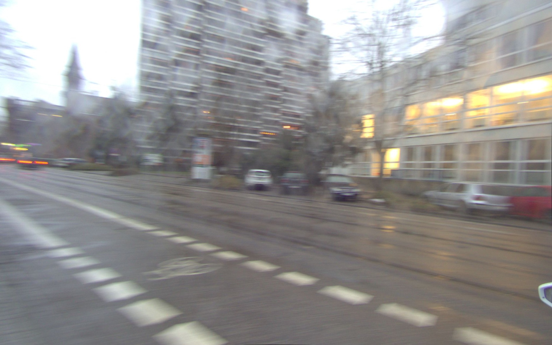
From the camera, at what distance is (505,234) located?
292 inches

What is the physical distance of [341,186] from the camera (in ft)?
49.5

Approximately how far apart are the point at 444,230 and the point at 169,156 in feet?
167

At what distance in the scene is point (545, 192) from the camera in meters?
11.2

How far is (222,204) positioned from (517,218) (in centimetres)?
1165

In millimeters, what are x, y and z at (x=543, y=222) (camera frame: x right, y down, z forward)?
(10026, 1724, 10699)

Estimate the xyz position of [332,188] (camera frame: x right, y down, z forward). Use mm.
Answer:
(2927, 696, 15252)

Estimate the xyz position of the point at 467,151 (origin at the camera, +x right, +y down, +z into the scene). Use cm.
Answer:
(1501, -175, 2247)

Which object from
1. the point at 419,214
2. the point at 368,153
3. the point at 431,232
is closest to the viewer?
the point at 431,232

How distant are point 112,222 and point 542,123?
74.4 ft

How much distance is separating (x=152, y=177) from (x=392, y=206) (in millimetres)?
21551

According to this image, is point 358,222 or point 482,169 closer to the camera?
point 358,222

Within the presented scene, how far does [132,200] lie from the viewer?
391 inches

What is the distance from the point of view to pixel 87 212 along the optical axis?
759cm

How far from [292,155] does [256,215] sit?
21063 mm

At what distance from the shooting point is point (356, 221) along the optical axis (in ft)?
27.3

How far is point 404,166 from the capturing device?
26.5 metres

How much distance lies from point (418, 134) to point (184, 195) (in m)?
20.9

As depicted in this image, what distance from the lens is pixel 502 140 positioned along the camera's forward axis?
69.2 ft

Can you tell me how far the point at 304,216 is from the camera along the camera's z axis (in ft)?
28.2

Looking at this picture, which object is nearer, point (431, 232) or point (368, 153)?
point (431, 232)

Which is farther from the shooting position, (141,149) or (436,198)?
(141,149)

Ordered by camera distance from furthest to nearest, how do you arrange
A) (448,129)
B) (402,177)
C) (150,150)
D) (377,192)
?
(150,150)
(402,177)
(448,129)
(377,192)
